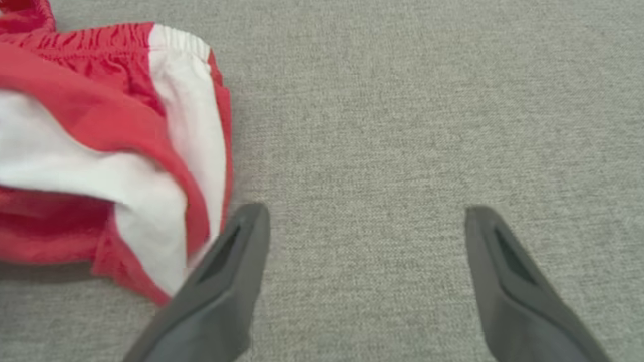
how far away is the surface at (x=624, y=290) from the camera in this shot 13.7 centimeters.
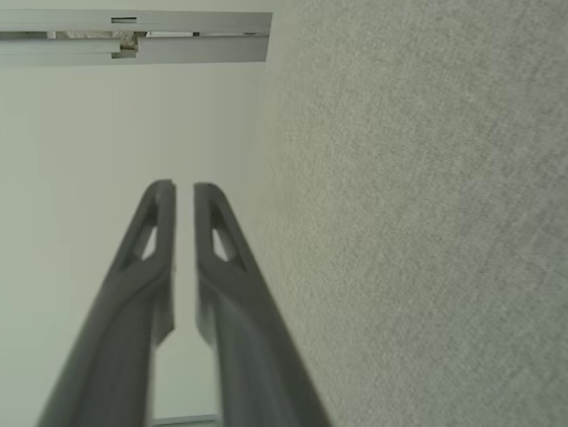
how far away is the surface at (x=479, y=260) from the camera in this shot 20.2 centimeters.
